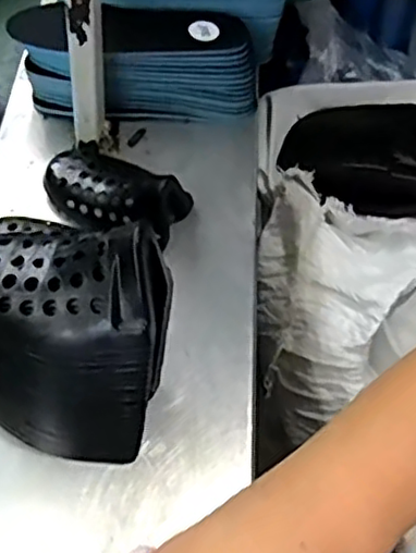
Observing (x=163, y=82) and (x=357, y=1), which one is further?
(x=357, y=1)

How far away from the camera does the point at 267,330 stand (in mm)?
734

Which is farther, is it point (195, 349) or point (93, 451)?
point (195, 349)

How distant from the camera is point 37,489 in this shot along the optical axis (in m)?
0.467

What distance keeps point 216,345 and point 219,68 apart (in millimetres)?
258

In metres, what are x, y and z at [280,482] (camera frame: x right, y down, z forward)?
(0.028, 0.080, 0.281)

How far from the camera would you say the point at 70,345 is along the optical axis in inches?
16.20

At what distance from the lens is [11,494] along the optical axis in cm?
46.1

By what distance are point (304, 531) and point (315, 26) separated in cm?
94.0

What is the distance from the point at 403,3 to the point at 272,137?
0.968 m

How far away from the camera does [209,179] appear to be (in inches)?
24.52

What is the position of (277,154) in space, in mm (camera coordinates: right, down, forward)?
(75, -135, 779)

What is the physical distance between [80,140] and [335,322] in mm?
293

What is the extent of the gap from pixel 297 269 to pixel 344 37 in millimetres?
564

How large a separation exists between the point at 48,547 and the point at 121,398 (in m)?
0.106

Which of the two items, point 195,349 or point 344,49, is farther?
point 344,49

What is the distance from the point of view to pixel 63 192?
0.576 m

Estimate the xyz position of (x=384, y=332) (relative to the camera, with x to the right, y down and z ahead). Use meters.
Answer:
(0.170, 0.054, 0.704)

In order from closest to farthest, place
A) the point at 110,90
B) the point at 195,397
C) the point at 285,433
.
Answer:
the point at 195,397 → the point at 110,90 → the point at 285,433

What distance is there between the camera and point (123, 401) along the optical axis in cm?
43.3

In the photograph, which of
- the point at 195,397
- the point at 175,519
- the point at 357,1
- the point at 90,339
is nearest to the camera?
the point at 90,339

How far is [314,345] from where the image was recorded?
688mm

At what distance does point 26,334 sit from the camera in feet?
1.362
